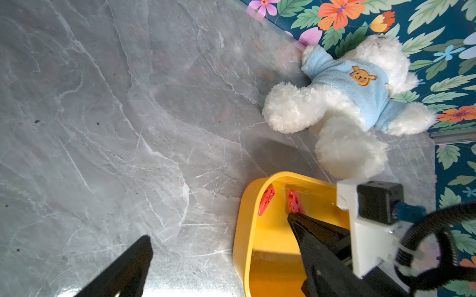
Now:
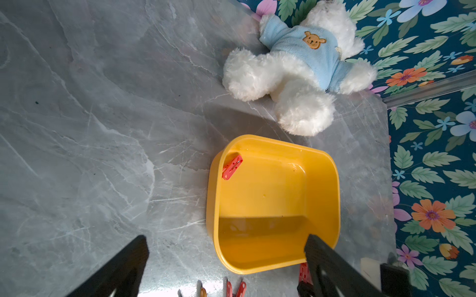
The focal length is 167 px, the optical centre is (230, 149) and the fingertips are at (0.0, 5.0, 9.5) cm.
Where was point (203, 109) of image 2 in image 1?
[240, 136]
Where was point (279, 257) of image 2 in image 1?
out of view
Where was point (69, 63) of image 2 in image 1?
[128, 89]
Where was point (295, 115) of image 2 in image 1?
[340, 159]
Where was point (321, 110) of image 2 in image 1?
[371, 159]
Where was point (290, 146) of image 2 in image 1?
[328, 186]
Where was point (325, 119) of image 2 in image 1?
[375, 168]
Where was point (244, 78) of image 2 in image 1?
[287, 113]
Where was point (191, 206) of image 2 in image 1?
[220, 234]
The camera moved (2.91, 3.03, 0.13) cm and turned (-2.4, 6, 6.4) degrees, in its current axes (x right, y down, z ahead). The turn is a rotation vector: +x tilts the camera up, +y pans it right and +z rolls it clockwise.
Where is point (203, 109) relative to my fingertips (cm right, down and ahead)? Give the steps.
Match in image 1: (240, 136)
Lens distortion: small, but non-square pixels can throw off triangulation
Depth by eye ≈ 27.3 cm
Right of the camera ≈ -4.5 cm
Down from the camera ≈ -6.1 cm
Offset = (right, down, depth) - fingertips = (-4.5, -6.1, 27.3) - (0.0, 5.0, 9.5) = (-4.5, -11.1, 17.8) cm
If I closed now, would that point be between the fingertips? no
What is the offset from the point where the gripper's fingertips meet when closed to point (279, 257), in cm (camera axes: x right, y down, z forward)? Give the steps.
Match in image 1: out of view, so can't triangulate
Depth by eye ≈ 23.7 cm
Right of the camera ≈ 7.0 cm
Down from the camera ≈ 14.5 cm
Offset = (right, down, depth) - fingertips = (7.0, 14.5, 23.7) - (0.0, 5.0, 9.5) = (7.0, 9.5, 14.2) cm
If I closed now, would that point be between the fingertips? no
